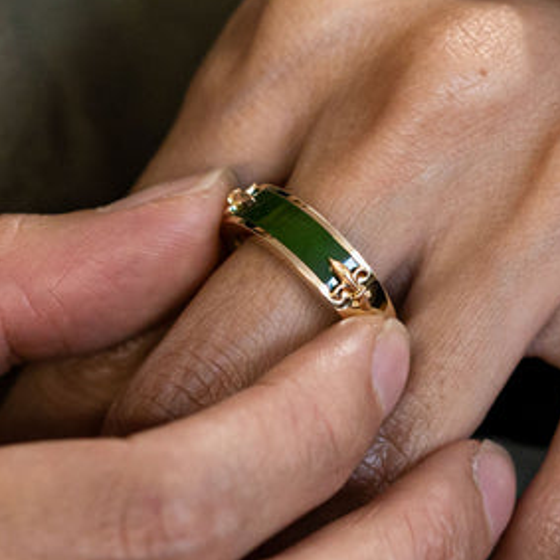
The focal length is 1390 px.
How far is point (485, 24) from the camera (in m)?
0.156
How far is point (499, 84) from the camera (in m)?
0.155
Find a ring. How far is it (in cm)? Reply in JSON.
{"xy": [307, 248], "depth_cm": 14.2}
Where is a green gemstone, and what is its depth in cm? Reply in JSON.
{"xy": [297, 232], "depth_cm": 14.3}
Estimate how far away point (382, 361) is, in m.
0.136
